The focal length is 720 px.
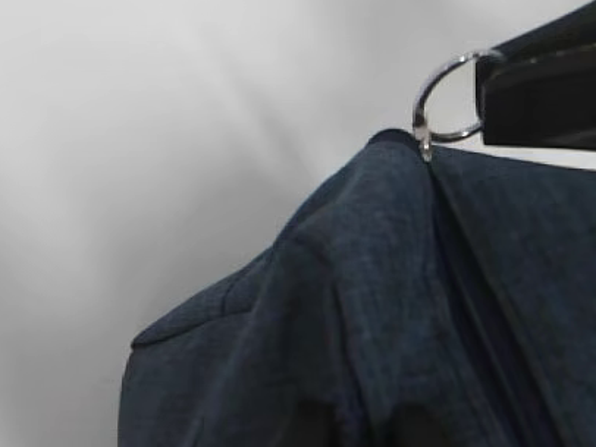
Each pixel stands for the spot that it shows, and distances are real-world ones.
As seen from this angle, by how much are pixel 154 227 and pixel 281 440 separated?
234 mm

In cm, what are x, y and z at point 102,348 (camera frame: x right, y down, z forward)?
(-8.1, 5.2, 30.5)

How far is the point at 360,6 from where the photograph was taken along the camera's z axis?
0.381m

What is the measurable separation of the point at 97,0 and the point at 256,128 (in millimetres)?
95

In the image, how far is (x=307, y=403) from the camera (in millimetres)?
114

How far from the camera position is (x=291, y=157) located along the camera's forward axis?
34.8cm

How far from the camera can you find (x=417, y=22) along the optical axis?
385 millimetres

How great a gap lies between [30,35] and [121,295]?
12.7 centimetres

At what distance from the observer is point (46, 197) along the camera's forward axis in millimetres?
320

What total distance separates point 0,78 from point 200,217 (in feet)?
0.347

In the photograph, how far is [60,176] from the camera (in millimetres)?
324

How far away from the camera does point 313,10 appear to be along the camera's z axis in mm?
375

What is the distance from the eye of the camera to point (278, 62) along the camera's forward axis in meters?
0.362

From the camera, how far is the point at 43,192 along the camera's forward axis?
32.0 cm

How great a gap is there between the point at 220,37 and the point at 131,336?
15.1 centimetres

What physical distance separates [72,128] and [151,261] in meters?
0.070

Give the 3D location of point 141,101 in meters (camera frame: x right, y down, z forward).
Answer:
(-0.072, -0.056, 0.342)

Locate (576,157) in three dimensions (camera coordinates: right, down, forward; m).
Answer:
(0.152, -0.036, 0.387)
